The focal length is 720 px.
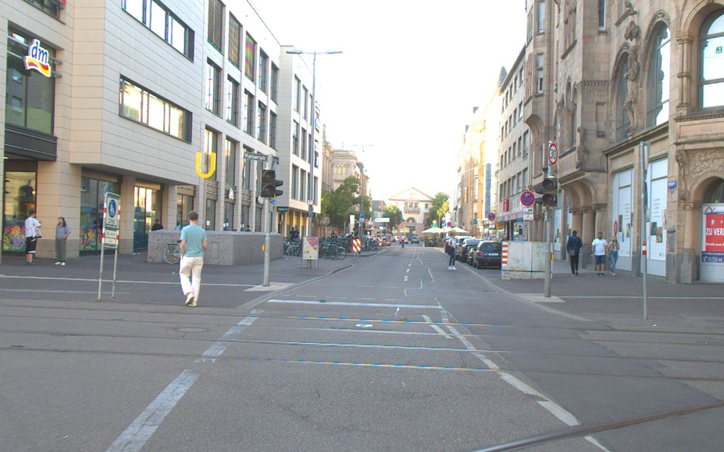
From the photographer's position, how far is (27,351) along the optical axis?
9400mm

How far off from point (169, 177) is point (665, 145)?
23.4m

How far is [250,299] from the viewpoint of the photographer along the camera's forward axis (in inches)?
668

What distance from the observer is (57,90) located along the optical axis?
28.5m

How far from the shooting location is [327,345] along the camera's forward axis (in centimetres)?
1053

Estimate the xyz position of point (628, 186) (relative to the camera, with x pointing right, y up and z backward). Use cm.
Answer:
(1134, 163, -3087)

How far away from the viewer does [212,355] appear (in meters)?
9.33

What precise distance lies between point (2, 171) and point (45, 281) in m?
5.97

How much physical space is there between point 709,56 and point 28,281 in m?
21.8

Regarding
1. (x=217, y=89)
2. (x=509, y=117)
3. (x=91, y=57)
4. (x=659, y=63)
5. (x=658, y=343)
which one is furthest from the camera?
(x=509, y=117)

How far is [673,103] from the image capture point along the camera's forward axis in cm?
2408

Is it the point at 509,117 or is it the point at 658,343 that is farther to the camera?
the point at 509,117

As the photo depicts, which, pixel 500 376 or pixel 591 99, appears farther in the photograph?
pixel 591 99

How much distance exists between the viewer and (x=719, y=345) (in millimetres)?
11979

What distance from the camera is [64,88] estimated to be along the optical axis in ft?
93.7

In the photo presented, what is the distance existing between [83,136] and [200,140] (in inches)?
497

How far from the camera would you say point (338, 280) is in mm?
25646

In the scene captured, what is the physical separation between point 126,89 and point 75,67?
2.73m

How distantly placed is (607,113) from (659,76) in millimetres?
5981

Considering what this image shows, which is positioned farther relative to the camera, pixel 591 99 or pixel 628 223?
pixel 591 99

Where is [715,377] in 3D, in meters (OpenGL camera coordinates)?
(4.32, -1.77, -8.90)

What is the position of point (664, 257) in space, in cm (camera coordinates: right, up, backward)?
(1084, -108, -2603)

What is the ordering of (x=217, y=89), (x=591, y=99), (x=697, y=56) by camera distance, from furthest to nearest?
(x=217, y=89) > (x=591, y=99) > (x=697, y=56)
